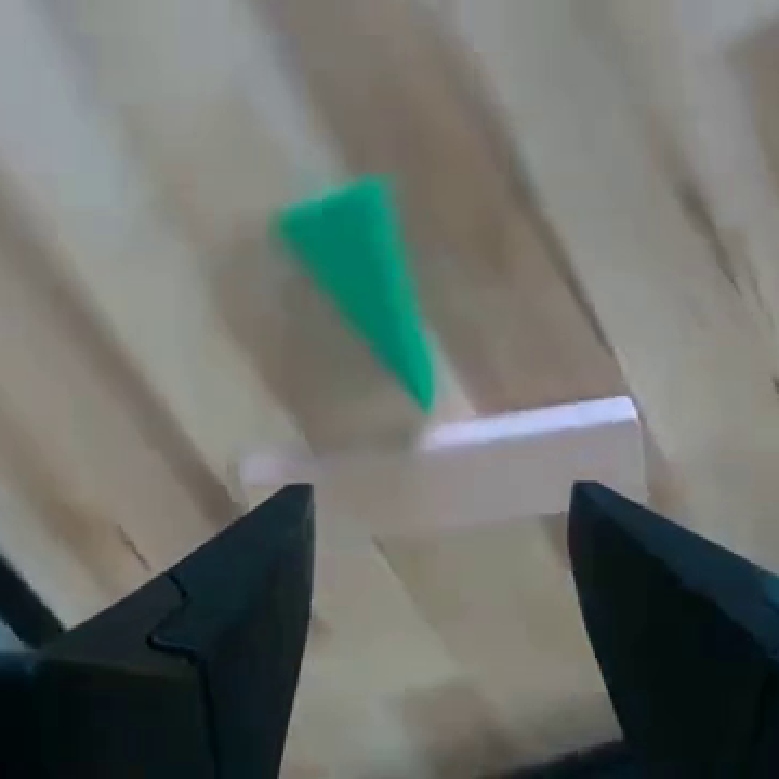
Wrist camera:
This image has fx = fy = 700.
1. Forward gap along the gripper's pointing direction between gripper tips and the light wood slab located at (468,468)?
That'd be 10.8 centimetres.
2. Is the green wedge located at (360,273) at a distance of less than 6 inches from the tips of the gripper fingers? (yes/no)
Yes
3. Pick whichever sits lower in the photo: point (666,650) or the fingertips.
In the photo, point (666,650) appears lower than the fingertips.
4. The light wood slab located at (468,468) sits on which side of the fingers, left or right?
For the light wood slab located at (468,468), it's right.
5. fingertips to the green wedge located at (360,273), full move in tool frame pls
Using the gripper's own axes, the move from the fingertips to the green wedge located at (360,273) is 1.7 centimetres left, 2.0 centimetres up and 8.7 centimetres forward.
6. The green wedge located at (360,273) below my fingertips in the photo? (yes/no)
No.
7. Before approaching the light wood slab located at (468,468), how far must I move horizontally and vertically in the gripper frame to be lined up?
In the end effector's frame, pointing the fingers straight at the light wood slab located at (468,468) calls for a shift of 1.6 centimetres right and 4.7 centimetres down.
